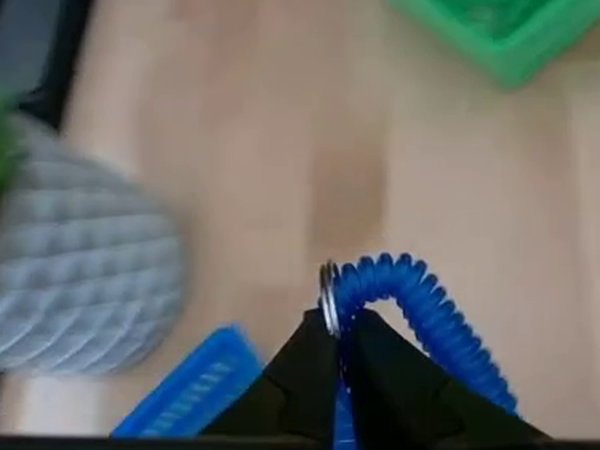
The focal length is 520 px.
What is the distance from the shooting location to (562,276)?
23.3 cm

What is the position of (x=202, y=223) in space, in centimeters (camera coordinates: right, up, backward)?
(-6.4, 0.1, -34.0)

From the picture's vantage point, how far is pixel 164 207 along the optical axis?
357 millimetres

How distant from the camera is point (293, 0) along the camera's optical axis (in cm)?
38.0

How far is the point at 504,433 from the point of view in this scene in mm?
60

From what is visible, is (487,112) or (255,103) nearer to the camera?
(487,112)

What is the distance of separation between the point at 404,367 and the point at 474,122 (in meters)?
0.231

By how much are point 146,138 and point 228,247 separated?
130 millimetres

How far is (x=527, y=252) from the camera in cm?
24.4

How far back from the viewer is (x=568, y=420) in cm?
21.1

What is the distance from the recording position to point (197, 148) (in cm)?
36.7

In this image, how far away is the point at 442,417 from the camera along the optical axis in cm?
6.3

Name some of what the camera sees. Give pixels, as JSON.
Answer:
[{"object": "blue coil ring", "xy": [424, 332]}]

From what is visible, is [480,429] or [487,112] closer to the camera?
[480,429]

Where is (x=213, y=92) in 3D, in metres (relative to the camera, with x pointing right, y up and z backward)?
(-0.063, 0.097, -0.382)

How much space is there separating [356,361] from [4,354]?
22.5cm

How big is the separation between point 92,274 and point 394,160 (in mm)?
173

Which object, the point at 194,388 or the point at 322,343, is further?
the point at 194,388
